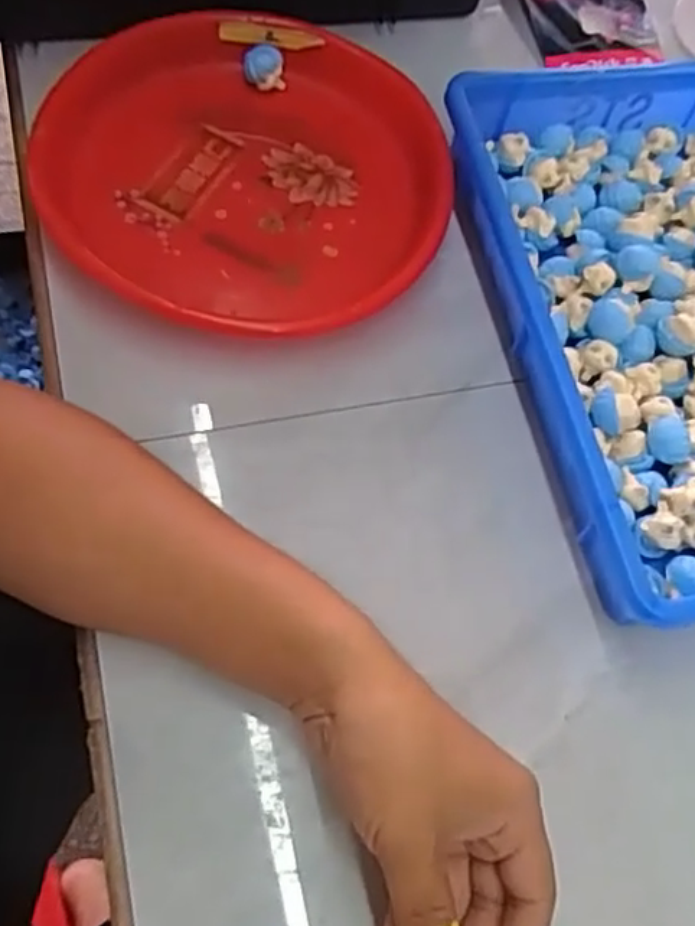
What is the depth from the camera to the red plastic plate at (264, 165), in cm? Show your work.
Edges: (25, 176), (453, 176)
Real size across the line of sight ≈ 27.5 cm
Size in pixels = 453 - 25 = 428 px
Focal length ≈ 870 px
Depth = focal length * real size / size in pixels = 870 * 27.5 / 428 = 55.9 cm
